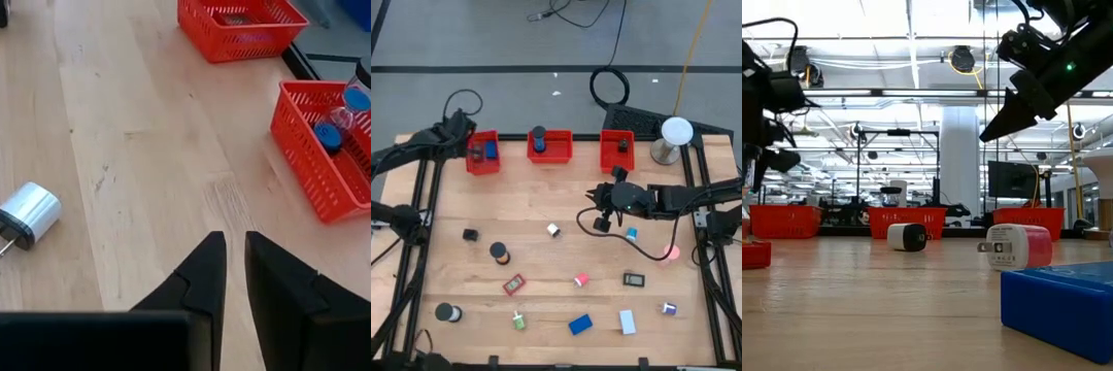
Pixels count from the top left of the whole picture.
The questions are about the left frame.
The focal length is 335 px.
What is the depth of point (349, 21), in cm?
263.9
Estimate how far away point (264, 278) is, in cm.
8.2
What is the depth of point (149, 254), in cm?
25.1
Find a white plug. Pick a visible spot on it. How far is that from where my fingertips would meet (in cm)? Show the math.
Where the fingertips would meet: at (235, 245), depth ≈ 10.9 cm
White plug: at (22, 219), depth ≈ 21.2 cm
Ahead = object depth - fingertip depth = 21.2 - 10.9 = 10.3 cm
Right of the fingertips ≈ -12.6 cm
Down from the fingertips ≈ 0.2 cm
Straight-line distance = √(ahead² + right² + down²) = √(10.3² + (-12.6)² + 0.2²) = 16.3 cm
